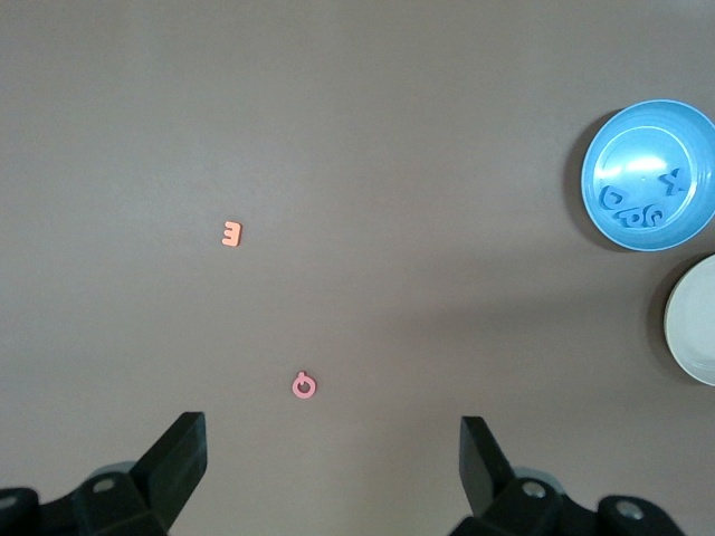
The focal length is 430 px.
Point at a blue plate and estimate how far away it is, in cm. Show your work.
Position in the image: (649, 164)
Edges: (648, 102), (648, 250)
Apparent size = 250 − 102 = 148 px
True size ≈ 19.6 cm
Depth = focal length × true size ÷ apparent size = 430 × 19.6 ÷ 148 = 56.9 cm
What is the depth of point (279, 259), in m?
0.60
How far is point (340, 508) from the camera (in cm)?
64.7
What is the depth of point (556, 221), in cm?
60.2
